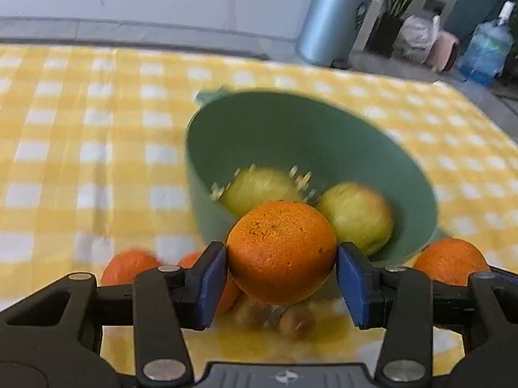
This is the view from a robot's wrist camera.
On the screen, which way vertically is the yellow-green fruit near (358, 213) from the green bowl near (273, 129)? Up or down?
Down.
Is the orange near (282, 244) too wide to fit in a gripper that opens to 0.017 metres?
Yes.
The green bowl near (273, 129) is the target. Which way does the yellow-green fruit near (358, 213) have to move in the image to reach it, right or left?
Left.
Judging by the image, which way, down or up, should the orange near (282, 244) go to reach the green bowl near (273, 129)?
Up.
